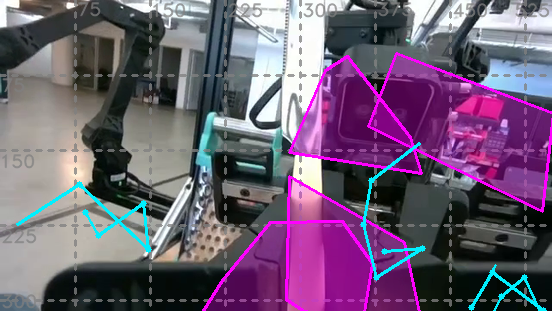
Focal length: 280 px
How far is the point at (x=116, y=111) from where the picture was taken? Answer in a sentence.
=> From where the picture was taken, the point at (x=116, y=111) is about 0.61 m away.
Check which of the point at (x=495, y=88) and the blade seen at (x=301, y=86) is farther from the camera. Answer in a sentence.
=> Of the two, the point at (x=495, y=88) and the blade seen at (x=301, y=86), the farther is the point at (x=495, y=88).
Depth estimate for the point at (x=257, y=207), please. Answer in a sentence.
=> In camera coordinates, the point at (x=257, y=207) has a depth of 0.17 m.
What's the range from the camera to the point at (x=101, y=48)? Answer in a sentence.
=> In this image, the depth of the point at (x=101, y=48) is roughly 4.56 m.
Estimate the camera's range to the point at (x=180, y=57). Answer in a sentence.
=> The distance from the camera to the point at (x=180, y=57) is 4.48 m.
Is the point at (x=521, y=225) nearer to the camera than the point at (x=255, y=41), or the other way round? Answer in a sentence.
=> Checking the point at (x=255, y=41) against the point at (x=521, y=225), the one with less depth is the point at (x=521, y=225).
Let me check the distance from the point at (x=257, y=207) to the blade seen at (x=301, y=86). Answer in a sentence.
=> distance from the point at (x=257, y=207) to the blade seen at (x=301, y=86) is roughly 0.09 m
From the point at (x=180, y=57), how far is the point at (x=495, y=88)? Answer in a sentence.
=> distance from the point at (x=180, y=57) to the point at (x=495, y=88) is roughly 4.40 m
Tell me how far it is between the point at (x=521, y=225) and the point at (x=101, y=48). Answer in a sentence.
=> Going straight from the point at (x=521, y=225) to the point at (x=101, y=48) covers 5.67 m.
